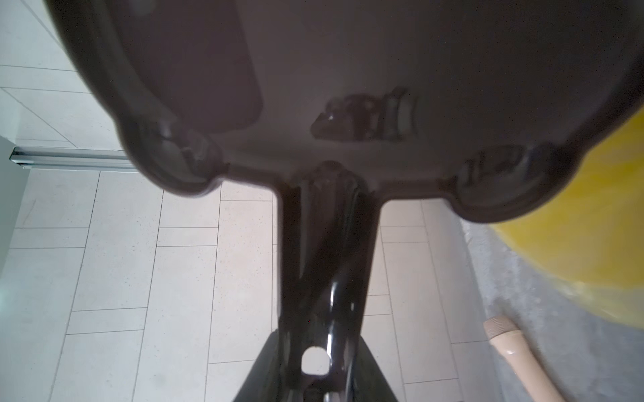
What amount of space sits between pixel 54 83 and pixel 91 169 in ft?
0.645

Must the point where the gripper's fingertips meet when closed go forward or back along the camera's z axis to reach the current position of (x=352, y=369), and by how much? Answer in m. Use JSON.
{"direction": "back", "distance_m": 0.027}

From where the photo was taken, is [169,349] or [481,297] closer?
[169,349]

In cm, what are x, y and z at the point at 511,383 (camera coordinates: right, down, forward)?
(35.6, 28.0, 39.8)

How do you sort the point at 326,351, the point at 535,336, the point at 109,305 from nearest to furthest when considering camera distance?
the point at 326,351 < the point at 535,336 < the point at 109,305

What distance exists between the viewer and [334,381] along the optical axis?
6.7 cm

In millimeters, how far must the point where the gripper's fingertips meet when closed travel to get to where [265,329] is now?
398

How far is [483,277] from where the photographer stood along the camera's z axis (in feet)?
1.482

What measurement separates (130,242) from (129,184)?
0.122 meters

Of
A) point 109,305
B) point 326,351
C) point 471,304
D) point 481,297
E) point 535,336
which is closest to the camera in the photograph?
point 326,351

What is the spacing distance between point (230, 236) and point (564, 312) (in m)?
0.574

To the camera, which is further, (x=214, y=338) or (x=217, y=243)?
(x=217, y=243)

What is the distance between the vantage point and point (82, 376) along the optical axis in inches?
15.14

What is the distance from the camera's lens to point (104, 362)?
1.296 ft

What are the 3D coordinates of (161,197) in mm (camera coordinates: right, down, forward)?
(-329, -35, 493)

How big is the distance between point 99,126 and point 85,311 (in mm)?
324

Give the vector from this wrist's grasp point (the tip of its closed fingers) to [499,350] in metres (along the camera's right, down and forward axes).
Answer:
(0.316, 0.160, 0.279)

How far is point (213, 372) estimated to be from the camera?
413mm

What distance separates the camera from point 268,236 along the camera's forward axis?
0.503m

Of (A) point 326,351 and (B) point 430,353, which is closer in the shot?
(A) point 326,351

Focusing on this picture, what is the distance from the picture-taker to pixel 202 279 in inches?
18.03

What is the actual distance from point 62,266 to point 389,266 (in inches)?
26.15

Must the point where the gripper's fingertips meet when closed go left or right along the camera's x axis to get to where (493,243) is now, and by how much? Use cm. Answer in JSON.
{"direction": "right", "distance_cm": 35.2}

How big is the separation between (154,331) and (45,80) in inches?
16.39

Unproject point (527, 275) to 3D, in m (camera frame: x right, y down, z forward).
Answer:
(0.361, 0.095, 0.374)

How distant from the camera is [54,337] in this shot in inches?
15.58

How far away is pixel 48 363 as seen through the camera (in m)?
0.383
